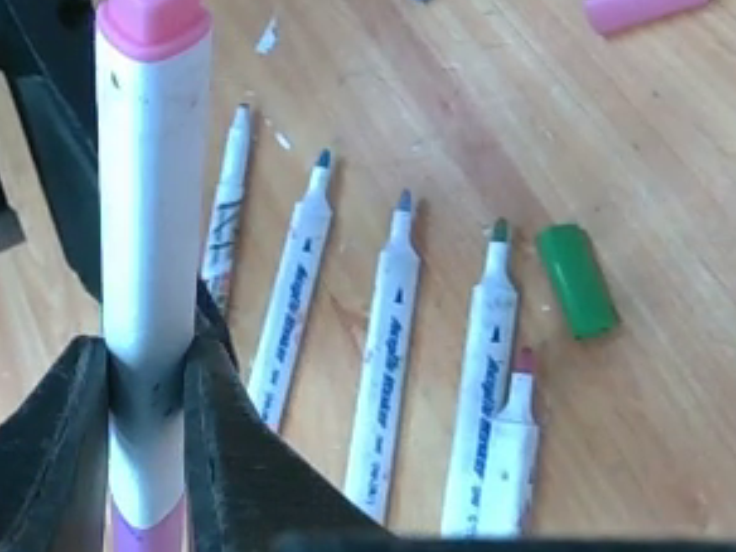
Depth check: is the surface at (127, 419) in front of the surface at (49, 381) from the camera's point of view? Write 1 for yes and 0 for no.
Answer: 0
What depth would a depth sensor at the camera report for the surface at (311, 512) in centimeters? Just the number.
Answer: 8
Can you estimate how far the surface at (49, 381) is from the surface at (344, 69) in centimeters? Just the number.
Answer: 24
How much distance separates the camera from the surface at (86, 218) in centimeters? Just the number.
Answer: 20
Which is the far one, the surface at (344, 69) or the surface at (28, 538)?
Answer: surface at (344, 69)
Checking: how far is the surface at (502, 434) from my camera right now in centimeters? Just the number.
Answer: 28
